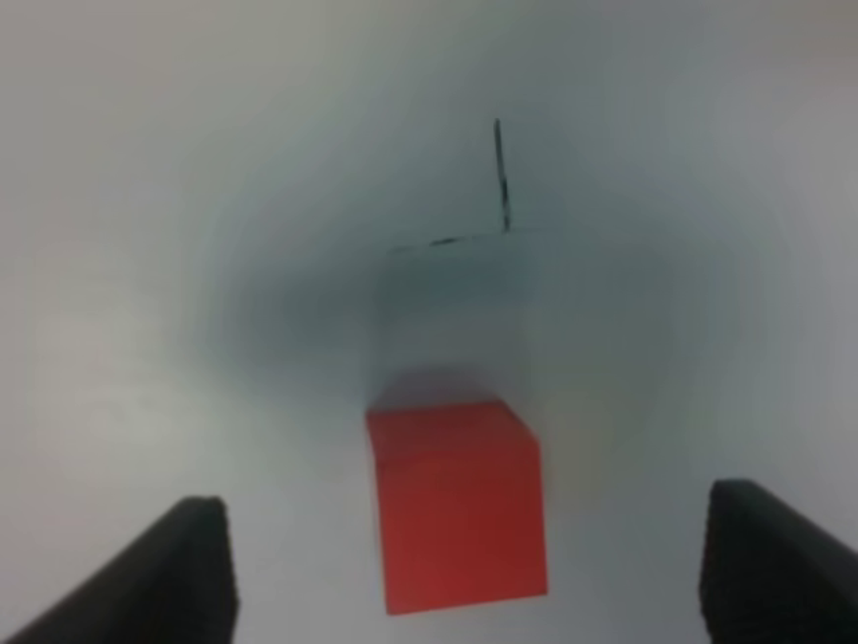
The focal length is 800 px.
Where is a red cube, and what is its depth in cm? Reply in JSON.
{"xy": [460, 502], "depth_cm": 19.5}
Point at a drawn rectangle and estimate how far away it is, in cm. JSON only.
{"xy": [502, 222], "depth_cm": 22.6}
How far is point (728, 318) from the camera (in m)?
0.24
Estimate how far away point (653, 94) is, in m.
0.23
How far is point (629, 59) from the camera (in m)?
0.22
